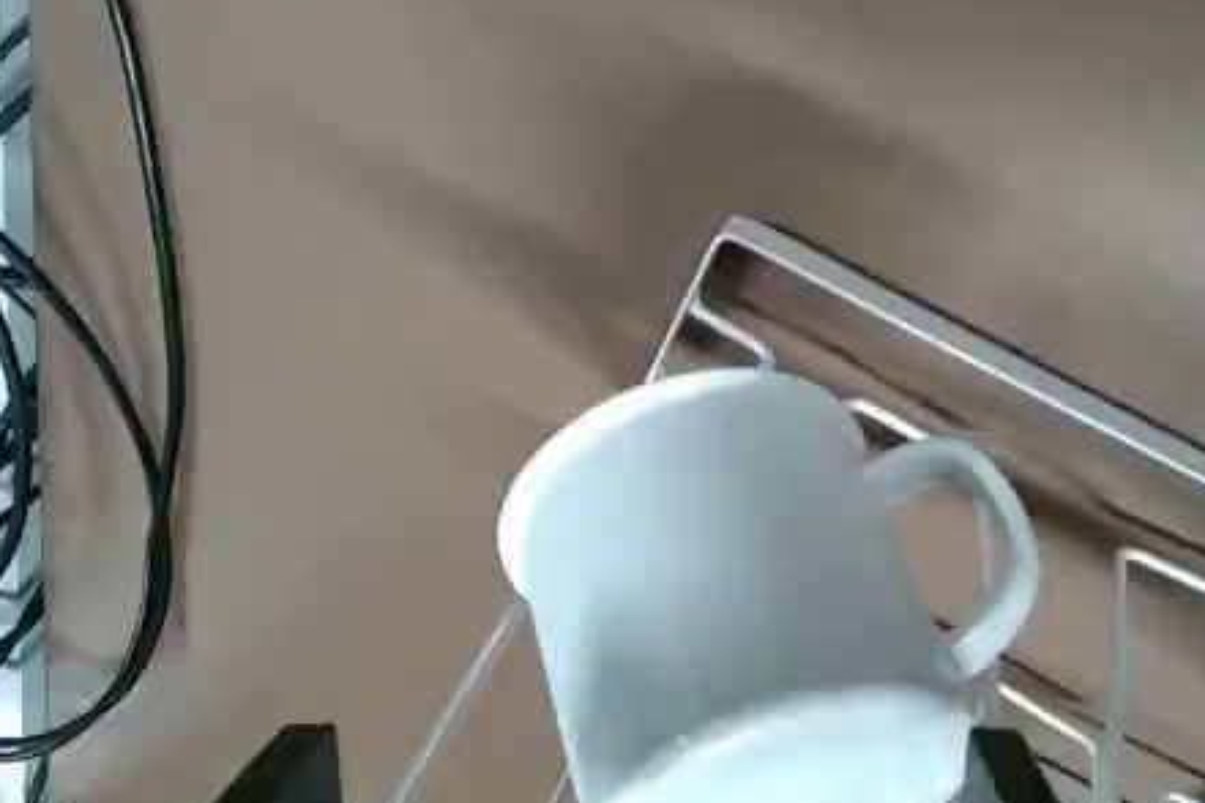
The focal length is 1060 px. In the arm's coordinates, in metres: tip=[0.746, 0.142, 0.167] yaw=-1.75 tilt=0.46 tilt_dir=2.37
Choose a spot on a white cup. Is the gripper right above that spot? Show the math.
White cup: pixel (752, 645)
Going straight down, the gripper lands at: (659, 743)
Error right in the picture ≈ 0.010 m
Error up in the picture ≈ 0.011 m
Picture right, in the arm's axes = (cos(yaw), sin(yaw)) = (cos(-1.75), sin(-1.75)) = (-0.178, -0.984)
Picture up, in the arm's axes = (-sin(yaw), cos(yaw)) = (0.984, -0.178)
Move = error right × picture right + error up × picture up = 0.010 × (-0.178, -0.984) + 0.011 × (0.984, -0.178) = (0.009, -0.012) m
New position = tip + move = (0.746, 0.142) + (0.009, -0.012) = (0.755, 0.130) m
Distance to move = √(0.009² + (-0.012)²) = 0.015 m
Lined up (within 0.02 m)? 0.015 < 0.02, so yes
